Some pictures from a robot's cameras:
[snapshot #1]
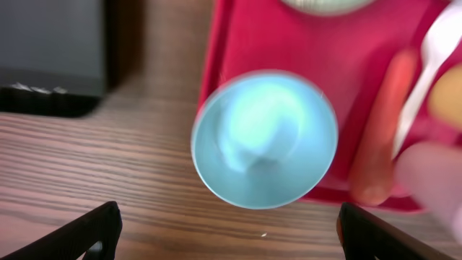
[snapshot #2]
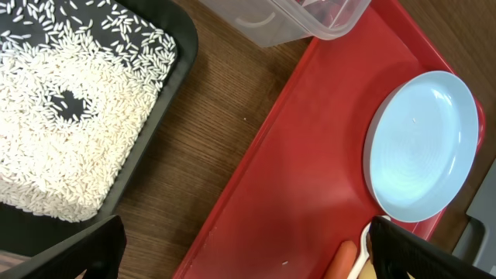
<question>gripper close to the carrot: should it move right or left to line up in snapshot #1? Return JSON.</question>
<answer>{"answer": "right"}</answer>
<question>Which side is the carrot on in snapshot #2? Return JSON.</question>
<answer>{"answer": "right"}</answer>
